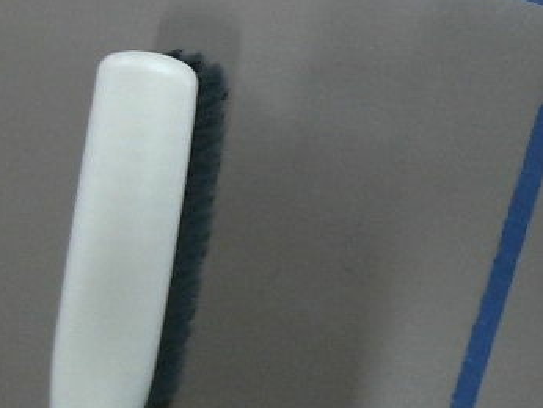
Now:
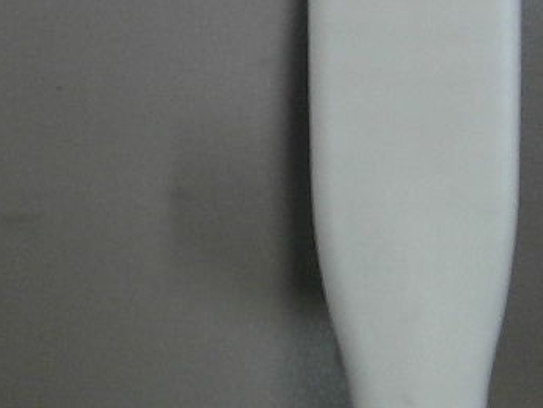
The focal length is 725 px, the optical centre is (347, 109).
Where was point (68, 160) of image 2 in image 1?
out of view
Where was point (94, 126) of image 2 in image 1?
out of view
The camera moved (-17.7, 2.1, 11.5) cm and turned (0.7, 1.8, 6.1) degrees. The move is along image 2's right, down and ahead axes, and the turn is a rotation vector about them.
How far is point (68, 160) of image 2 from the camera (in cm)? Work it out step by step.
In image 1: out of view, so can't triangulate
Depth: about 22.1 cm
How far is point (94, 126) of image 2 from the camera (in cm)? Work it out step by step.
In image 1: out of view, so can't triangulate
Depth: about 22.1 cm
